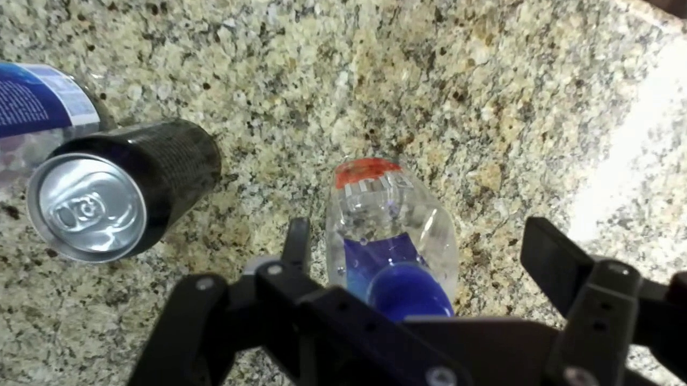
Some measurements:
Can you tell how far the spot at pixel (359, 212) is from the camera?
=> Around 20.2 centimeters.
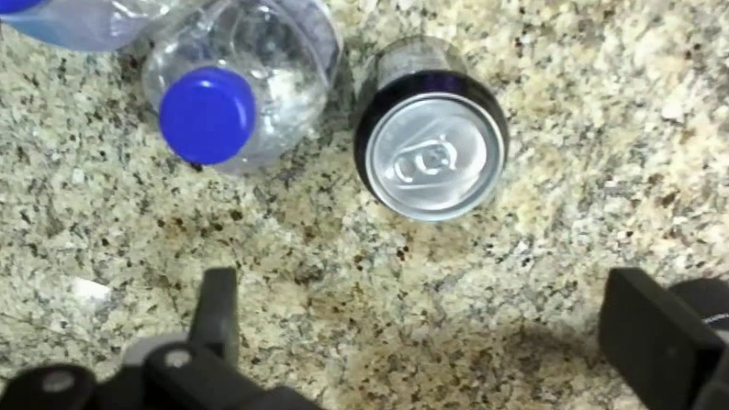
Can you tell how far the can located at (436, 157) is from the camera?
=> Around 27.6 centimeters.
